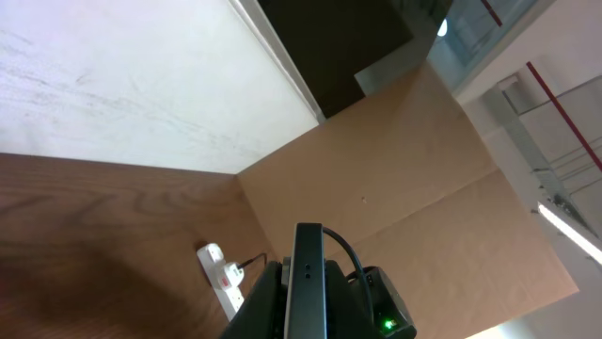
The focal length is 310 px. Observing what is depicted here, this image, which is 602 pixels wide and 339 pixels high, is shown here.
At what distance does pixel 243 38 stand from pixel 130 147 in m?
0.300

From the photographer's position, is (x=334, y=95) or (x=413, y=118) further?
(x=334, y=95)

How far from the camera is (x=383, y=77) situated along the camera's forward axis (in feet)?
3.527

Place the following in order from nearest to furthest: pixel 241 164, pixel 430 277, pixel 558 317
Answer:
pixel 430 277 < pixel 241 164 < pixel 558 317

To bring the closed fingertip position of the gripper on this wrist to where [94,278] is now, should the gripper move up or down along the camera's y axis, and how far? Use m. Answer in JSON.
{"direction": "down", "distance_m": 0.117}

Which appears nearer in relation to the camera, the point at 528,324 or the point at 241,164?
the point at 241,164

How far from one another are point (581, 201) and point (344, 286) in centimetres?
339.3

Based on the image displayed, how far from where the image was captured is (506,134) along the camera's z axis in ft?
9.984

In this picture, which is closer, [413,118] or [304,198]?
[413,118]

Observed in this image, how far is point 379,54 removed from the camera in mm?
1057

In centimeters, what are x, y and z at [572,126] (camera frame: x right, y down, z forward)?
(225.3, -36.1, 253.3)

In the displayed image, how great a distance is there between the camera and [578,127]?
2.492 metres

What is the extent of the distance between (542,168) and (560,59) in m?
0.929

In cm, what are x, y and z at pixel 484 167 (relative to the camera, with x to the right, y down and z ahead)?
(54.7, -0.8, 91.7)

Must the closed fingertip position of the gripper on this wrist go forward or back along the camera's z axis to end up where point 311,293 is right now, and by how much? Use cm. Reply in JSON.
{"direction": "back", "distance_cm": 1.9}

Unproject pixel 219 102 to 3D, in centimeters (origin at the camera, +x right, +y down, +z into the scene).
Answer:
(-15.7, -12.6, 57.0)

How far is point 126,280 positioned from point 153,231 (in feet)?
0.408

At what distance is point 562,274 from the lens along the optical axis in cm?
85.4

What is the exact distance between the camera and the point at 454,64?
3.111 meters

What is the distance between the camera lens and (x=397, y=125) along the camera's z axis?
98.9 centimetres

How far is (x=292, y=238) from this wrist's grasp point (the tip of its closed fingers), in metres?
0.986

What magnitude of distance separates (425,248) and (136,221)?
0.803m

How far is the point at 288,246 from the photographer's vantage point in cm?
106.0

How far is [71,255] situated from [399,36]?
103.5 cm

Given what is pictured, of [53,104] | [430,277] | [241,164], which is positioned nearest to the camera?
[53,104]

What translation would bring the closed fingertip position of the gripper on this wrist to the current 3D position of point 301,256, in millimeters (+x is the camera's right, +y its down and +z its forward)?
(0, -10, -10)

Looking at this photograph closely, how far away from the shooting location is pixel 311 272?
8.1 centimetres
